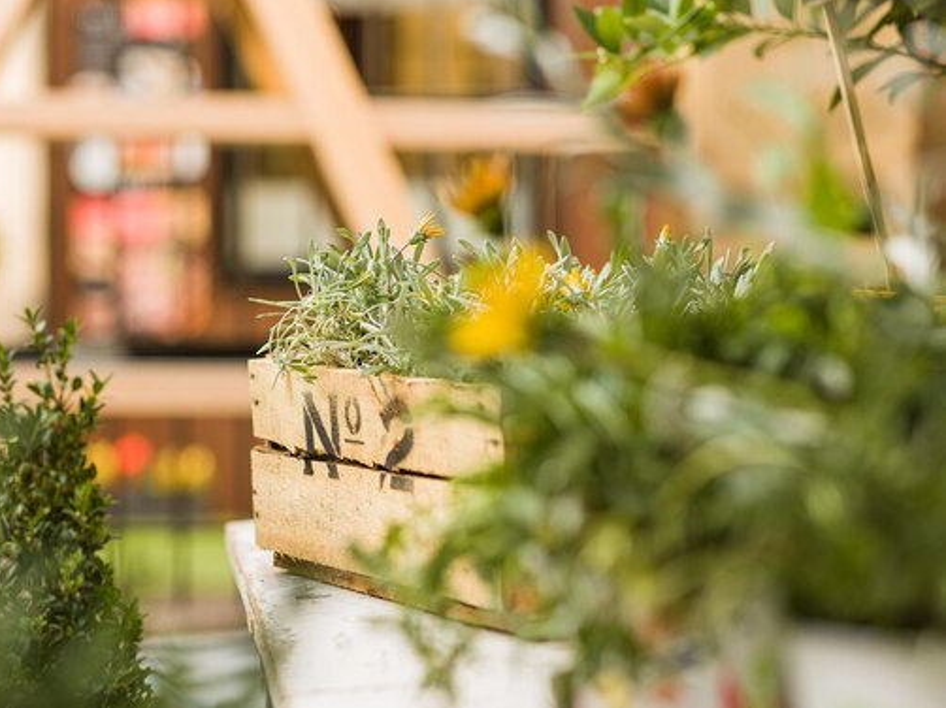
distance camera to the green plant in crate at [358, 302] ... 2.08 m
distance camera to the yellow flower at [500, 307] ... 1.58 m
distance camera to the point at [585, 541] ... 1.53 m
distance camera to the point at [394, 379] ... 1.95 m
